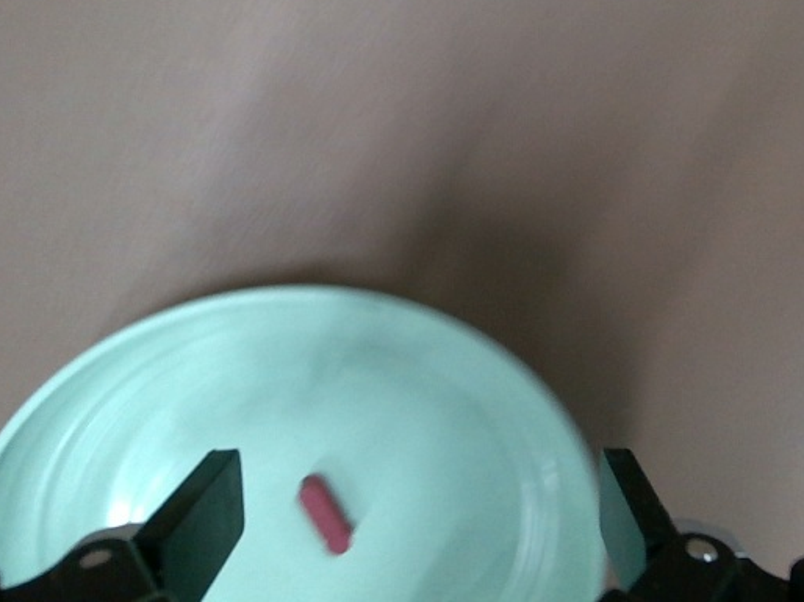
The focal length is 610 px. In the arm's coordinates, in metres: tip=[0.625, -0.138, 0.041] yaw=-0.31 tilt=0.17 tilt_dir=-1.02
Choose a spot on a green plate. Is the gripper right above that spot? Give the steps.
Green plate: at (146, 397)
Spot straight below the gripper: (415, 402)
Offset right in the picture: about -0.082 m
Offset up in the picture: about 0.009 m
Picture right, in the arm's axes = (cos(yaw), sin(yaw)) = (cos(-0.31), sin(-0.31)) = (0.952, -0.305)
Picture up, in the arm's axes = (-sin(yaw), cos(yaw)) = (0.305, 0.952)
Move = offset right * picture right + offset up * picture up = -0.082 * (0.952, -0.305) + 0.009 * (0.305, 0.952) = (-0.075, 0.034) m
Target = tip + move = (0.625, -0.138) + (-0.075, 0.034) = (0.550, -0.104) m
Length of the move = sqrt((-0.075)^2 + 0.034^2) = 0.082 m
Lined up (within 0.02 m)? 0.082 >= 0.02, so no
